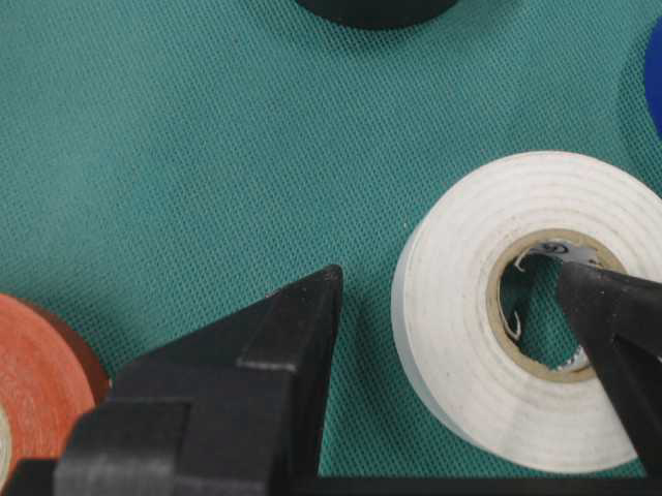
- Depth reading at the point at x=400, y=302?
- Somewhere near 6.2 inches.
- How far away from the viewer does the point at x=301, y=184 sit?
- Close to 7.0 inches.
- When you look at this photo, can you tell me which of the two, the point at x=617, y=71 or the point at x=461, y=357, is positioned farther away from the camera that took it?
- The point at x=617, y=71 is the more distant one.
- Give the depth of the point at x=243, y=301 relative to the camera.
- Somewhere near 6.7 inches.
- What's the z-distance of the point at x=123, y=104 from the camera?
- It's 7.0 inches away.
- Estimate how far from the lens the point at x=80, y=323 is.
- Estimated at 6.6 inches.
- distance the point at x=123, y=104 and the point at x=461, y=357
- ~4.3 inches
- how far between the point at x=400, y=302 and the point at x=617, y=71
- About 3.7 inches, straight-line.
